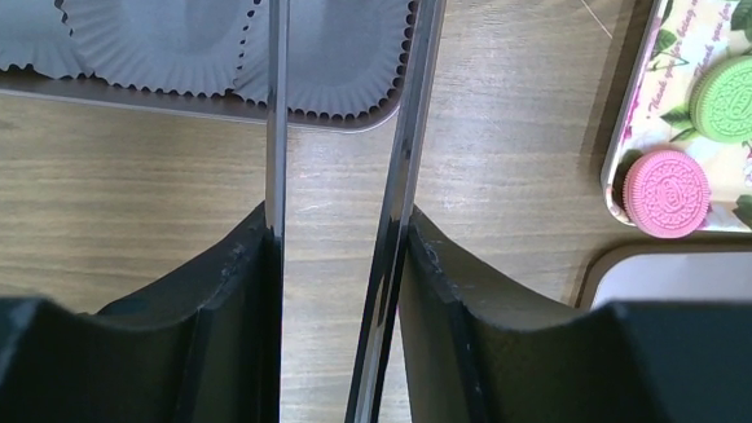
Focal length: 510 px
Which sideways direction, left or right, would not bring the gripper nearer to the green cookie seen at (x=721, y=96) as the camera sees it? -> Left.
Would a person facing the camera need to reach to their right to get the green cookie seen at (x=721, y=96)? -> No.
